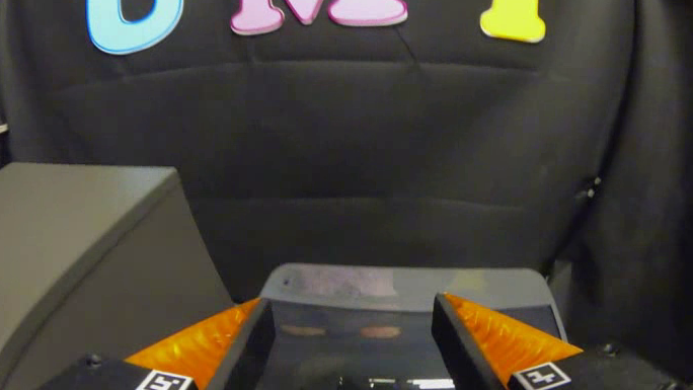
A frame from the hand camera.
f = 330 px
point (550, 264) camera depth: 891 millimetres
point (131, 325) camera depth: 210 millimetres
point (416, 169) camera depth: 721 millimetres
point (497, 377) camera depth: 77 millimetres
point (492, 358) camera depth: 90 millimetres
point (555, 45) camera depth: 544 millimetres
